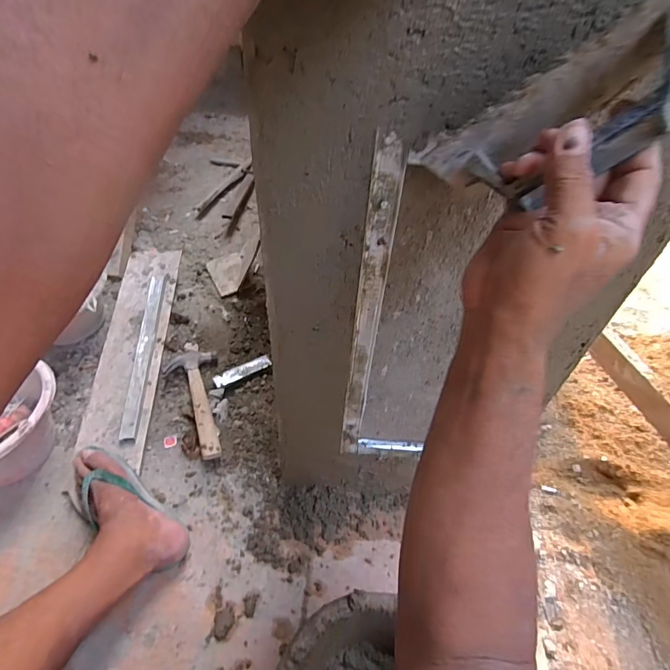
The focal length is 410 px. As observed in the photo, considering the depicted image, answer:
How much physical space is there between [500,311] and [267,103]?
0.247 metres

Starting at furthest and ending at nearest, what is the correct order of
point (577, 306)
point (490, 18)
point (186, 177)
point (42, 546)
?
point (186, 177), point (42, 546), point (490, 18), point (577, 306)

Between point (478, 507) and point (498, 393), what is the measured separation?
0.080 meters

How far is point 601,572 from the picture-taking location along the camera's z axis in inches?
29.67

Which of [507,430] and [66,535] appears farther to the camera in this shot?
[66,535]

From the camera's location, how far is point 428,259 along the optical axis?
0.448 meters

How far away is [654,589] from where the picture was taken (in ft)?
2.334

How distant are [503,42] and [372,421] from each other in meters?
0.519

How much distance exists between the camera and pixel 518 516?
0.279 meters

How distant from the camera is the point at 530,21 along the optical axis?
0.954 feet

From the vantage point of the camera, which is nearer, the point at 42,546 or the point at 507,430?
the point at 507,430

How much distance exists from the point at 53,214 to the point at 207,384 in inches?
33.32

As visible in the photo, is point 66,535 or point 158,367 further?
point 158,367

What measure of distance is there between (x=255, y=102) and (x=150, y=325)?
0.737 metres

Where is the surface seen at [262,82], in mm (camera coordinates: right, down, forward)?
(-57, -198, 320)

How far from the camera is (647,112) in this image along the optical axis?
0.751 feet

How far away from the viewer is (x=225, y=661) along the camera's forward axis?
614mm

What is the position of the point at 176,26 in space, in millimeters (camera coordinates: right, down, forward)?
(-50, -98, 129)

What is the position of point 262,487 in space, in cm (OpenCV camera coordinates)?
(-14.3, 30.0, 79.5)

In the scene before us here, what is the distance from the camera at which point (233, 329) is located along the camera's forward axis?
99.8 cm

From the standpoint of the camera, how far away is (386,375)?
1.939 ft

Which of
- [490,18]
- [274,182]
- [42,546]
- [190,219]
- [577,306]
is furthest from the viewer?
[190,219]

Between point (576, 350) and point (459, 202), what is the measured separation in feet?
0.878
